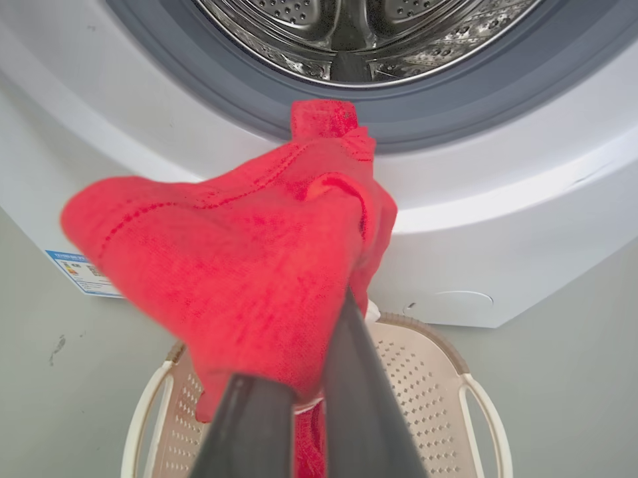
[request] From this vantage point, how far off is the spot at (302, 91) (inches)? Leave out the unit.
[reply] 10.7
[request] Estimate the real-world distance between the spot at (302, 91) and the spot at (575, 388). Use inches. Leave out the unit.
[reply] 23.0
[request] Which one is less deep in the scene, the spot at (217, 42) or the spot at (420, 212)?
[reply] spot at (217, 42)
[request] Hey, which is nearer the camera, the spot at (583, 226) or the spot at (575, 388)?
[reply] spot at (583, 226)
